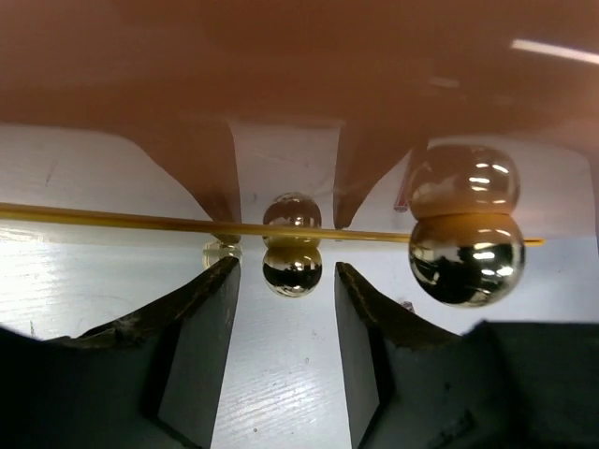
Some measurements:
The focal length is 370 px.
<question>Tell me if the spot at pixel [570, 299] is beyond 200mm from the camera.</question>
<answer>Yes.</answer>
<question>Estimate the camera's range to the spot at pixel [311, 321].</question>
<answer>About 30.0cm.</answer>
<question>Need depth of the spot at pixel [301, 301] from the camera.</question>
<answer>About 29.6cm.</answer>
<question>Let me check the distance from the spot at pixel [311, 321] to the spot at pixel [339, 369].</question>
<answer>About 5.1cm.</answer>
